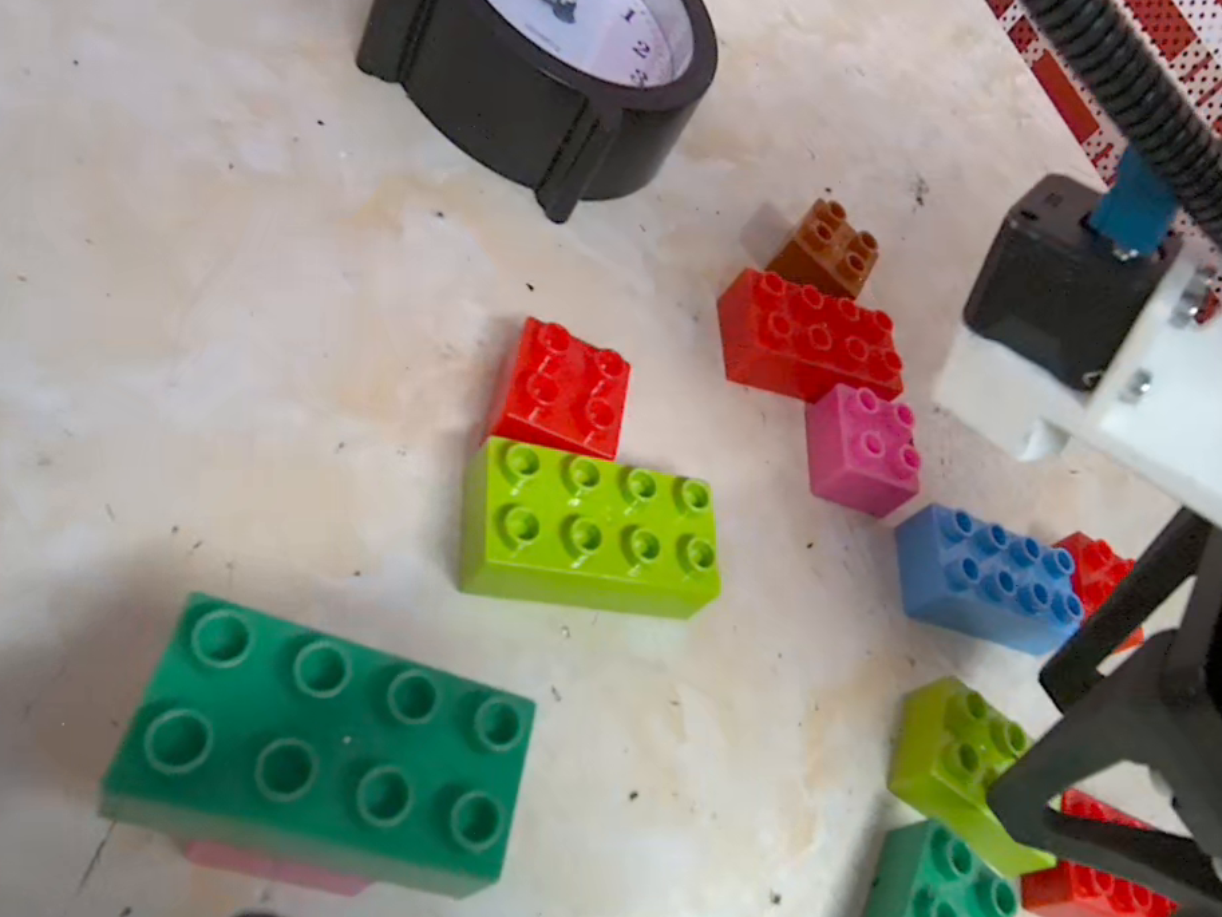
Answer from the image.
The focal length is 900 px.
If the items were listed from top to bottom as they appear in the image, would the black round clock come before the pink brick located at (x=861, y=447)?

yes

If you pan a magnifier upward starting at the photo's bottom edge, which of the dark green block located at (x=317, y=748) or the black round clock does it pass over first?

the dark green block

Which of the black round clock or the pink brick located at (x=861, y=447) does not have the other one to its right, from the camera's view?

the pink brick

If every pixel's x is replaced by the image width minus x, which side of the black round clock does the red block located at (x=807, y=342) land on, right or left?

left

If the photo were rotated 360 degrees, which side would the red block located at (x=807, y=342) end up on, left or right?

right

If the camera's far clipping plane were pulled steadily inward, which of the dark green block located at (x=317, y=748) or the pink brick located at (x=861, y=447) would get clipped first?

the pink brick

